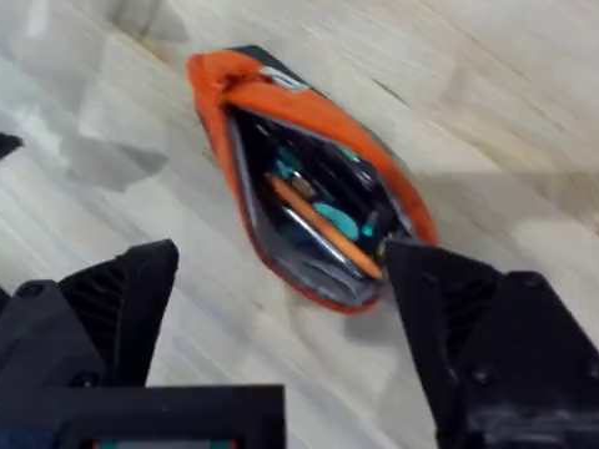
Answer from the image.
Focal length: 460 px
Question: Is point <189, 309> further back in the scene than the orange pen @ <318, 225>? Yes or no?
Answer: yes

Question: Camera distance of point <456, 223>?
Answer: ~36.3 cm

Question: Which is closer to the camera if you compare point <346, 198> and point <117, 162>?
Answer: point <346, 198>

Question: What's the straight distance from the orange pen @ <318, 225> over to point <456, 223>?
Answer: ~11.1 cm

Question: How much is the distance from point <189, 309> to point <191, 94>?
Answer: ~19.5 cm

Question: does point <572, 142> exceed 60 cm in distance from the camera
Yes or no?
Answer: no

